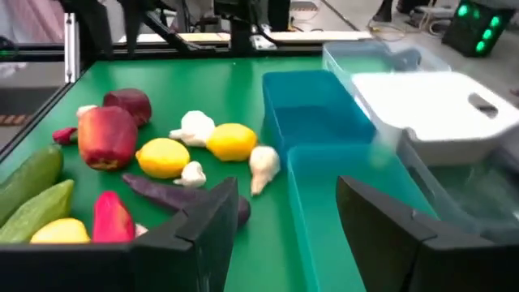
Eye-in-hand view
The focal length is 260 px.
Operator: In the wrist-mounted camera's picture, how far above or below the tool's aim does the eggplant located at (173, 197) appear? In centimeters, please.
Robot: Go 10.4 cm down.
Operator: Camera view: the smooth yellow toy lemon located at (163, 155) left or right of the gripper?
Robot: For the smooth yellow toy lemon located at (163, 155), it's left.
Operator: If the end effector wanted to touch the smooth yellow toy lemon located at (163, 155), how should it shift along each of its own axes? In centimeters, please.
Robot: Measured from the fingertips in the end effector's frame, the smooth yellow toy lemon located at (163, 155) lies 13.3 cm left, 7.2 cm down and 21.3 cm forward.
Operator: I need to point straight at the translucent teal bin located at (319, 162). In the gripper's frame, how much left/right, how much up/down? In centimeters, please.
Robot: In the tool frame, pointing the fingers straight at the translucent teal bin located at (319, 162) calls for a shift of 6.4 cm right and 7.7 cm down.
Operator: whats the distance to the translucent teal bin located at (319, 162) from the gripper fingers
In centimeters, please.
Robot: Roughly 22.5 cm.
